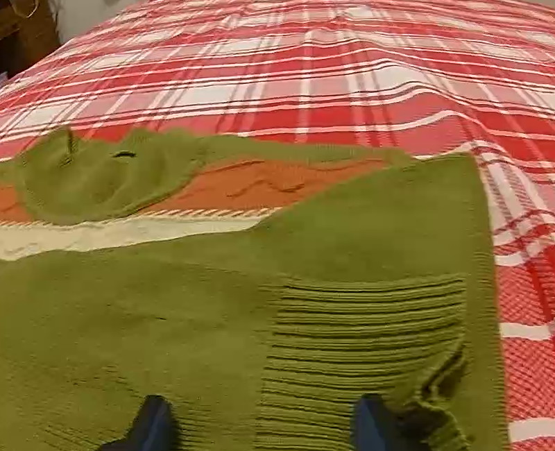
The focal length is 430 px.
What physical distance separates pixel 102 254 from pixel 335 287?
0.10 metres

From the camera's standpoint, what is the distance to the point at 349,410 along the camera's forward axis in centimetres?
10.8

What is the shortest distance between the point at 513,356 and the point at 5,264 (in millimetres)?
231

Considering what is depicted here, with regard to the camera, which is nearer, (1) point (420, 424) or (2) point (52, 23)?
(1) point (420, 424)

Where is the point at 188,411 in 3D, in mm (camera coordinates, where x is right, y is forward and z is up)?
(-26, 113, -53)

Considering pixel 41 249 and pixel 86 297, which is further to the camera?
pixel 41 249

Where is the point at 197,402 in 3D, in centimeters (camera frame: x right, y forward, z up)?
(-2.3, 11.6, -5.1)

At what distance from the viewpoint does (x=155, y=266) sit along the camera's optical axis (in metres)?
0.17

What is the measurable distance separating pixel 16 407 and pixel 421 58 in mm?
451

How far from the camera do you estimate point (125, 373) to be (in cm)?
12.6

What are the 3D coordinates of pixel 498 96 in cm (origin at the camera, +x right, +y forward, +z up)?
(19.7, 33.7, 12.3)

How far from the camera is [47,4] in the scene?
179.0cm

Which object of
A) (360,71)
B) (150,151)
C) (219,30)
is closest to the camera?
(150,151)

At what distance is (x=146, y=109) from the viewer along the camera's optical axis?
33.8 centimetres

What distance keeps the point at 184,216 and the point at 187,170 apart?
45 millimetres

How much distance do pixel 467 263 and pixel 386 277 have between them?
0.108 feet

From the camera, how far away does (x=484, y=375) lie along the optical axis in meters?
0.11

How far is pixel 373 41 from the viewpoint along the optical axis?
462 millimetres

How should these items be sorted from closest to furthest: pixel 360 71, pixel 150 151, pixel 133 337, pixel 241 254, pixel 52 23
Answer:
1. pixel 133 337
2. pixel 241 254
3. pixel 150 151
4. pixel 360 71
5. pixel 52 23

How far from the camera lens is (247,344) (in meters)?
0.13

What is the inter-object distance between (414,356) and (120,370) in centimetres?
9.2

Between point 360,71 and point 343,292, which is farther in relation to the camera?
point 360,71

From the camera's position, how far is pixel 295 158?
24.1cm
